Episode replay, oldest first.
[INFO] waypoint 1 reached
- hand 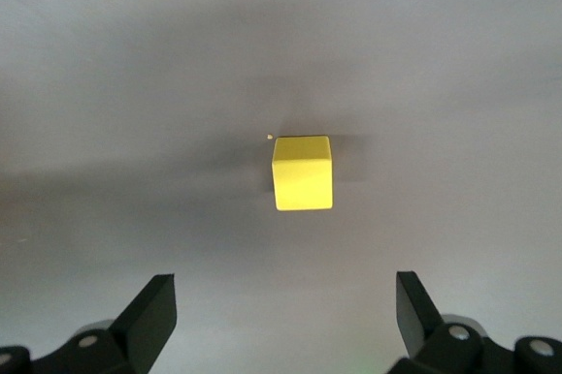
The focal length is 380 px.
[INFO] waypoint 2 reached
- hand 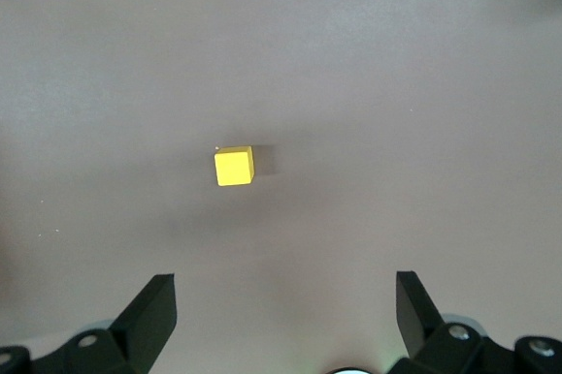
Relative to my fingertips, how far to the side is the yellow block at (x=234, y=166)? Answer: left 0.098 metres
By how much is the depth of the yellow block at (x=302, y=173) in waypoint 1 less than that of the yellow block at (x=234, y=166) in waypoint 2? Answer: 0.241 metres
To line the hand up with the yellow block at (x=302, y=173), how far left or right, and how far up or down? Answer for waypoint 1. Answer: right 0.005 metres, then up 0.018 metres
